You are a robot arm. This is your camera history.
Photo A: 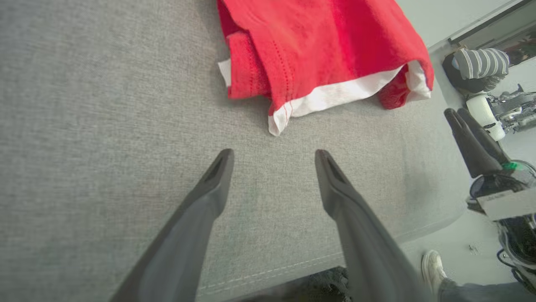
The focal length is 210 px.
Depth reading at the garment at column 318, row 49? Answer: 14.5 centimeters.
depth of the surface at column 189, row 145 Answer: 12.2 centimeters.
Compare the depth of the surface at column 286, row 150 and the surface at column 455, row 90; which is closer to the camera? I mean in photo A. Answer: The surface at column 286, row 150.
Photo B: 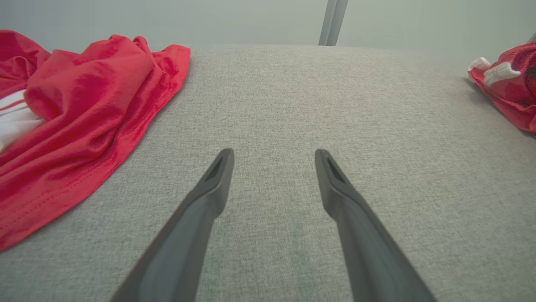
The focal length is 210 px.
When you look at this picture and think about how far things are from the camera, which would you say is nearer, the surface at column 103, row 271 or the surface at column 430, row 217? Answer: The surface at column 103, row 271.
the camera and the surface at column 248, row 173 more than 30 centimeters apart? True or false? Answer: False.
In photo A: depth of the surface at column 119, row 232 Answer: 9.7 centimeters.
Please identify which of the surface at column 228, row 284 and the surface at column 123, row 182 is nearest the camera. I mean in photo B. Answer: The surface at column 228, row 284.
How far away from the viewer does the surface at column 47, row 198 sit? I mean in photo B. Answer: 11.7 centimeters.
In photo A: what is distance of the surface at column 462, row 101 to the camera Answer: 207.2 centimeters.
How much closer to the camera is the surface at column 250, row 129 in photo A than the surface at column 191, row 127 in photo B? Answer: 3.5 centimeters.
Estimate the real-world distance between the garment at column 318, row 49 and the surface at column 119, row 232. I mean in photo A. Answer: 16.2 centimeters.
